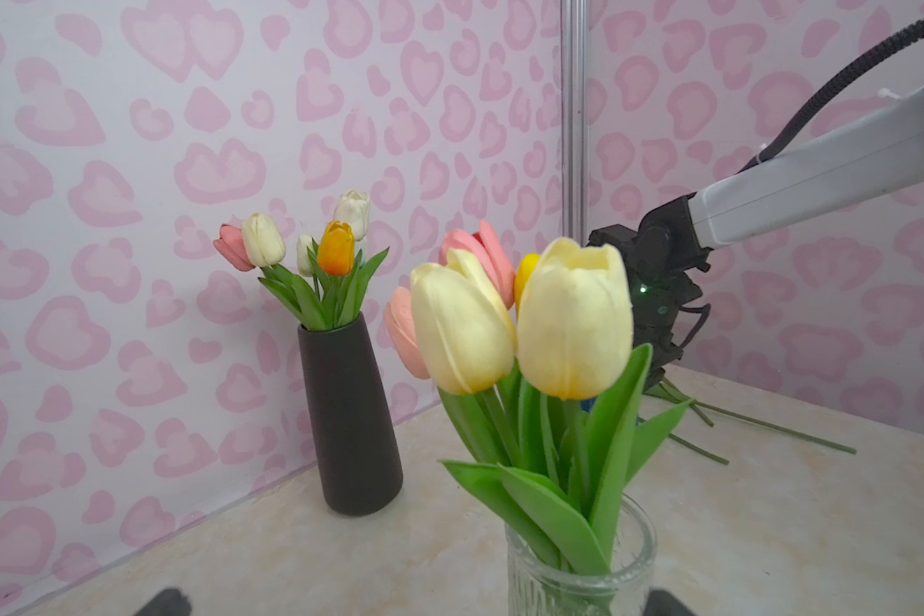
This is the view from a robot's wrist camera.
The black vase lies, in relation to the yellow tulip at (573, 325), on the left side of it in the image.
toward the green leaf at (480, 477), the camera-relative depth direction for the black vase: closer
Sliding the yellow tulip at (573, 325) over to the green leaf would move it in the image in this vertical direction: down.
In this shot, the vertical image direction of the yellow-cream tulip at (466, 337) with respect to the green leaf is up.
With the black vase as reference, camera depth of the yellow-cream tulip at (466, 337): closer.
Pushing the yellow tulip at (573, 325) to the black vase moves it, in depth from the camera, farther
